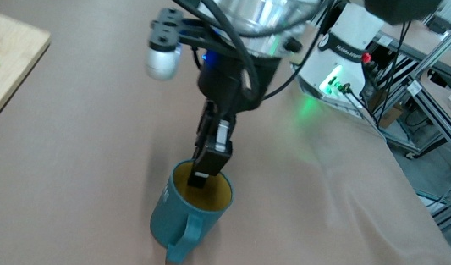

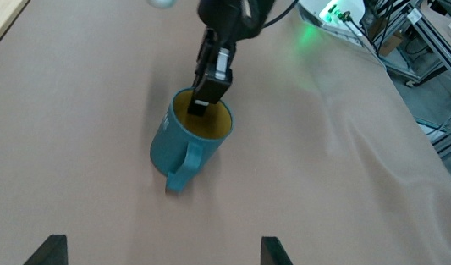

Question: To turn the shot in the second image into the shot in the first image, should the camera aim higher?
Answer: Yes.

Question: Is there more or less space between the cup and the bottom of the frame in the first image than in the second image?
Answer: Less.

